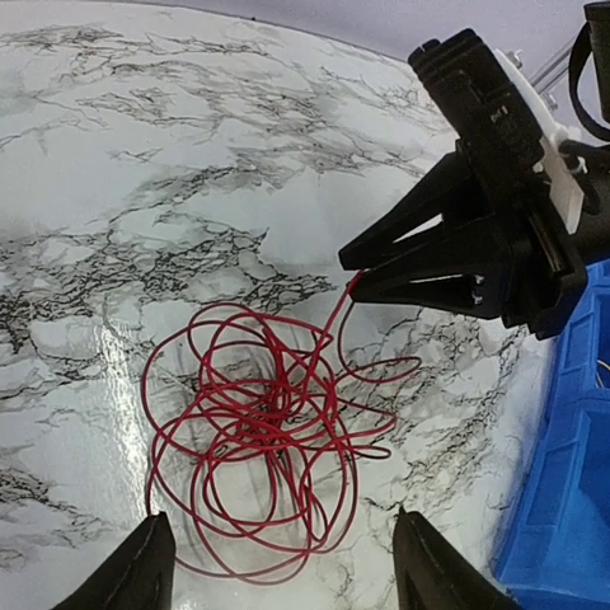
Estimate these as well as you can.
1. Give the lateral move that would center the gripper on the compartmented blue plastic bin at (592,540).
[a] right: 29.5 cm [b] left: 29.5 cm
[a]
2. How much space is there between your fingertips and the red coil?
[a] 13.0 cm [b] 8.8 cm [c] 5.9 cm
[a]
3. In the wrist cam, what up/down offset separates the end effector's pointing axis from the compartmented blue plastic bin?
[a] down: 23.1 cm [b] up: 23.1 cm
[a]
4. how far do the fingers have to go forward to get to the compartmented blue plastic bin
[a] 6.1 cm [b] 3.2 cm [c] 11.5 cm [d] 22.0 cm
[c]
